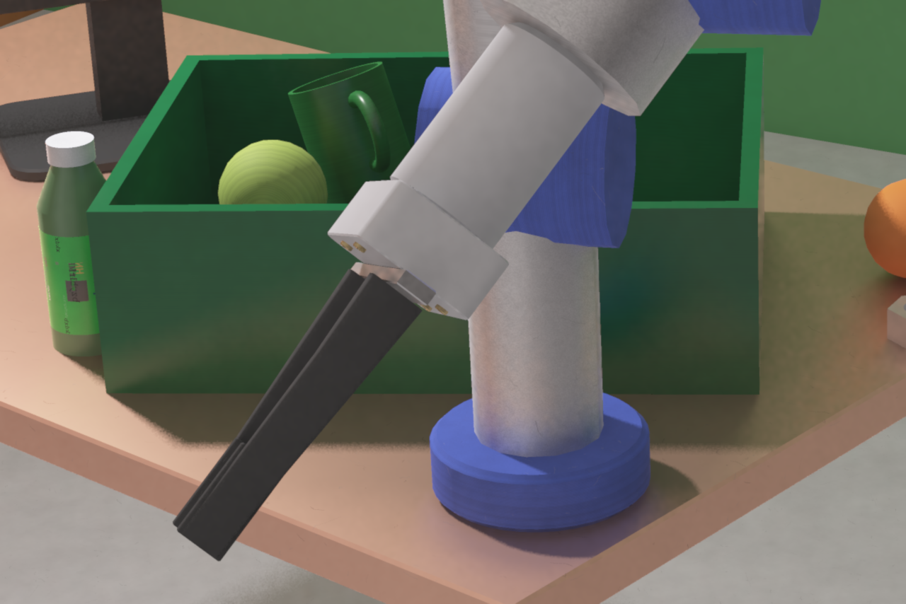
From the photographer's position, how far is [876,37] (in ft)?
14.102

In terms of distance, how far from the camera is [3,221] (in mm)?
1984

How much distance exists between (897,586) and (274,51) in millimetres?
1130

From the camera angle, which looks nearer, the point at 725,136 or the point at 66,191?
the point at 66,191

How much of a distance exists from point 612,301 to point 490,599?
26.3 cm

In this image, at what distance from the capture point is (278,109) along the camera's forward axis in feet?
6.316

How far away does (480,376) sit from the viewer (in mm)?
1513

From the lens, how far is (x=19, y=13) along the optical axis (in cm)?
526.2

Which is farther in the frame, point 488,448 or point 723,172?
point 723,172

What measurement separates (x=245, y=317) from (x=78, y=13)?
85.0 cm

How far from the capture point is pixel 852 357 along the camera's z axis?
169.5cm

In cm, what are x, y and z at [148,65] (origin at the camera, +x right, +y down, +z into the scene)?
(-23.5, -18.3, 214.1)

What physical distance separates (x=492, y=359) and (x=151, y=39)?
722 millimetres

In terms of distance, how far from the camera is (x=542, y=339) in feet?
4.873

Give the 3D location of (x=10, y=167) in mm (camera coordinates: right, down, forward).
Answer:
(-330, -100, 2066)

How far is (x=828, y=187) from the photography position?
1964 millimetres
